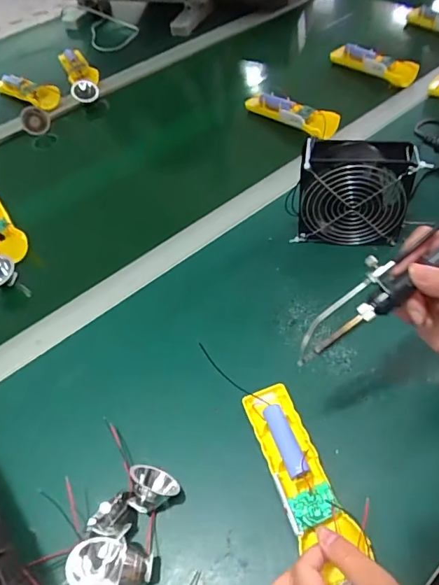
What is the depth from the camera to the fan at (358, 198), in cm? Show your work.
Edges: (298, 186), (414, 186)
Actual size across the line of sight ≈ 13.4 cm
Size in the image = 414 − 298 = 116 px
Focal length ≈ 450 px
Distance = focal length × actual size / size in the image = 450 × 13.4 / 116 = 52.0 cm
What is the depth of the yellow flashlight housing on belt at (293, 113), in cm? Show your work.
Edges: (244, 101), (338, 129)
Actual size across the line of sight ≈ 15.6 cm
Size in the image = √((338 − 244)² + (129 − 101)²) = 98 px
Distance = focal length × actual size / size in the image = 450 × 15.6 / 98 = 71.6 cm
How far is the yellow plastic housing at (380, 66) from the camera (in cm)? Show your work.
Edges: (330, 53), (416, 77)
Actual size across the line of sight ≈ 15.7 cm
Size in the image = √((416 − 330)² + (77 − 53)²) = 89 px
Distance = focal length × actual size / size in the image = 450 × 15.7 / 89 = 79.4 cm
